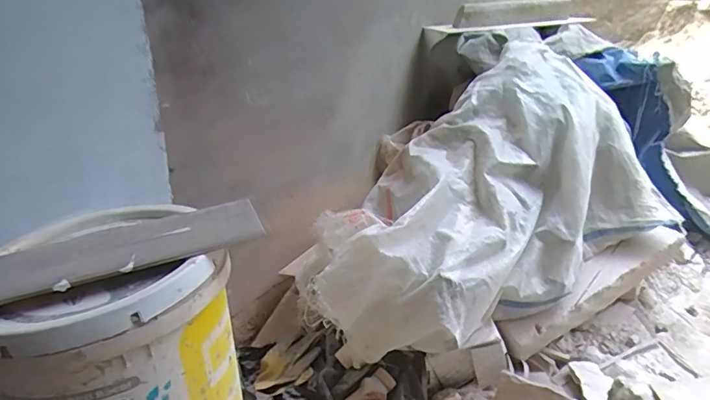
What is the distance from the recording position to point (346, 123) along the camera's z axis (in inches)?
45.89

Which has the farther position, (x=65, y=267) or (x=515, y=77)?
(x=515, y=77)

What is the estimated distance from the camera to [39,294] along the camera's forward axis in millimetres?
538

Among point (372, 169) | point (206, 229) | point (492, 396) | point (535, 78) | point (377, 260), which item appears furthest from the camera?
point (372, 169)

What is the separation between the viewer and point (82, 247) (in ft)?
2.050

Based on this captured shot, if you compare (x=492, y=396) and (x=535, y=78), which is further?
(x=535, y=78)

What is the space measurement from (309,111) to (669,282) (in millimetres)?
830

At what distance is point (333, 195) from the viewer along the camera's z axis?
1175 mm

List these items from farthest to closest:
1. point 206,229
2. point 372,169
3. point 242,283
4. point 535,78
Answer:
1. point 372,169
2. point 242,283
3. point 535,78
4. point 206,229

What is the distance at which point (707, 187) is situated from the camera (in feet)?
4.004

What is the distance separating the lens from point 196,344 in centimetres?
58.6

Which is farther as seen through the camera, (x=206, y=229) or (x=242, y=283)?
(x=242, y=283)

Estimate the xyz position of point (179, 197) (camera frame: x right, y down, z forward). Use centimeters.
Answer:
(-30.2, -0.5, 86.8)

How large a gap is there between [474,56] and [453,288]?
2.102ft

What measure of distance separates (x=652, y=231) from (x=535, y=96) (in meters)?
0.325

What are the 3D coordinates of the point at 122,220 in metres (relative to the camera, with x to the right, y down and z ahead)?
(-0.336, 0.030, 0.728)

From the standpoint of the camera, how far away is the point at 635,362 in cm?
88.6

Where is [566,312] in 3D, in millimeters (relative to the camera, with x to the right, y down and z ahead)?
(370, 197, 882)

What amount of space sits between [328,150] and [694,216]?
82.8cm

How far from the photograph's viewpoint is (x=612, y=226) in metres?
0.932

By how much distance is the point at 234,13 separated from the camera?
0.878m

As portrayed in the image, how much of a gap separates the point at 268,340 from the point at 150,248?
19.88 inches

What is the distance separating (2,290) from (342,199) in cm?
74.6
